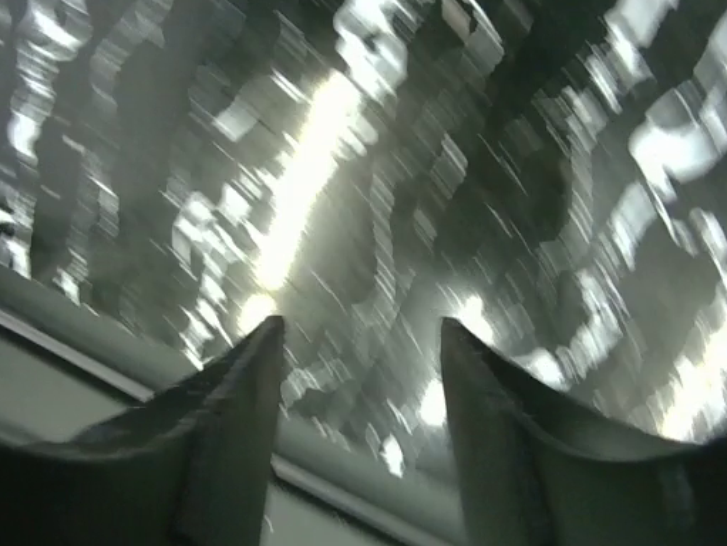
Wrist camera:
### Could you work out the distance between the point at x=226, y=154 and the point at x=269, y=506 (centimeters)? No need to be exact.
It comes to 18 cm.

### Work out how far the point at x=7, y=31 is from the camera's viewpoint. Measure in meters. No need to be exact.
Somewhere near 0.28 m.

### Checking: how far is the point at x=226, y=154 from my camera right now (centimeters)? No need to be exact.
Estimated at 26 cm.

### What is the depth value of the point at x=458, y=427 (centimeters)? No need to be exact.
Roughly 12 cm.

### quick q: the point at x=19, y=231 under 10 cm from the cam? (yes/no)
No

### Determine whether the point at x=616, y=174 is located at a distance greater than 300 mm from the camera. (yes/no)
No

